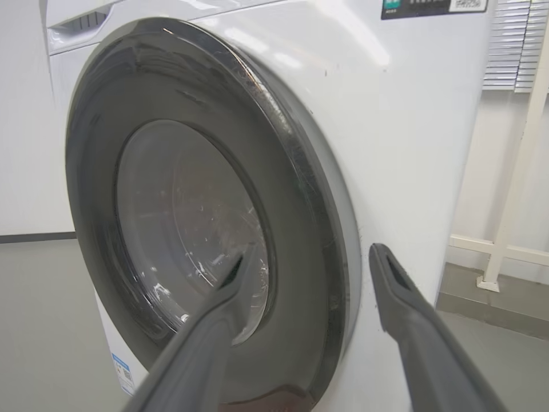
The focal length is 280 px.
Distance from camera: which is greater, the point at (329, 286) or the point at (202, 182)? The point at (202, 182).
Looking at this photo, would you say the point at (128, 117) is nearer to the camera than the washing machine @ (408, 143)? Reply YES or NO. NO.
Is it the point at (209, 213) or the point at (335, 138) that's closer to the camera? The point at (335, 138).
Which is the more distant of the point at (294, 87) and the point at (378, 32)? The point at (294, 87).
